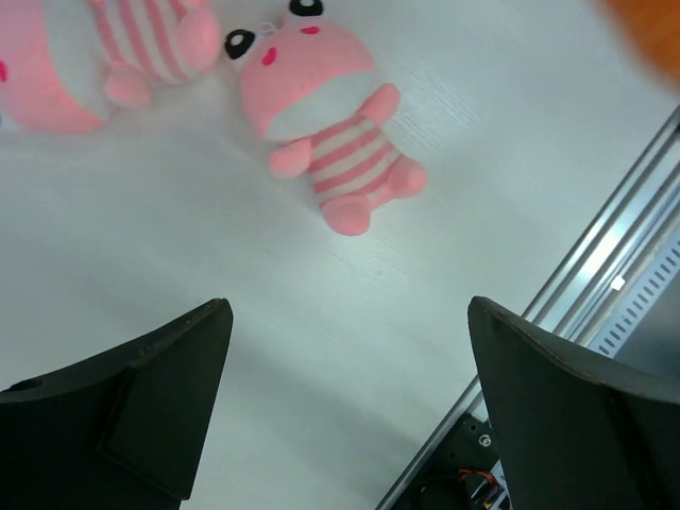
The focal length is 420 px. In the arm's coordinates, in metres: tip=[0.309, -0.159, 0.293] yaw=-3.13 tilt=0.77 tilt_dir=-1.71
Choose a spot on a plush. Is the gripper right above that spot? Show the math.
Plush: pixel (315, 98)
Spot straight below the gripper: (314, 244)
Offset right in the image: about -0.001 m
Offset up in the image: about 0.122 m
Image right, in the arm's axes = (cos(yaw), sin(yaw)) = (cos(-3.13), sin(-3.13)) = (-1.000, -0.012)
Image up, in the arm's axes = (-sin(yaw), cos(yaw)) = (0.012, -1.000)
Move = offset right * image right + offset up * image up = -0.001 * (-1.000, -0.012) + 0.122 * (0.012, -1.000) = (0.002, -0.122) m
Goal = tip + move = (0.309, -0.159) + (0.002, -0.122) = (0.311, -0.281) m
Distance to move = sqrt(0.002^2 + (-0.122)^2) = 0.122 m
Lined up (within 0.02 m)? 0.122 >= 0.02, so no
